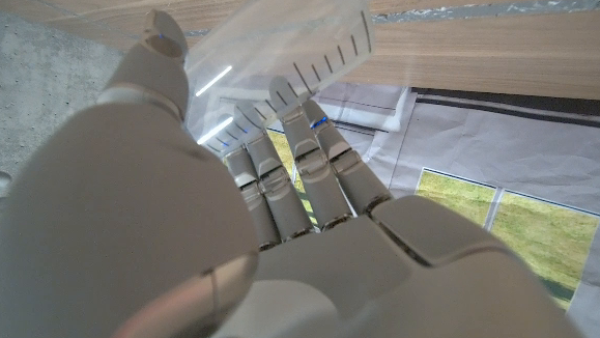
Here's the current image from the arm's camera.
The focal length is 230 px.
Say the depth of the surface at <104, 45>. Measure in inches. Around 23.9 in.
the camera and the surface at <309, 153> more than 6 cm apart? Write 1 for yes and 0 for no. 1
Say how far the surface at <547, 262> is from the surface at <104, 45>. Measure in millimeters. About 1010 mm apart.
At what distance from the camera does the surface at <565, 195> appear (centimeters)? I'd say 35.1 cm.
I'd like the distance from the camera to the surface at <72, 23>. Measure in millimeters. Its depth is about 459 mm.
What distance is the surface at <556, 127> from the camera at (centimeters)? The camera is 35.9 cm from the surface at <556, 127>.
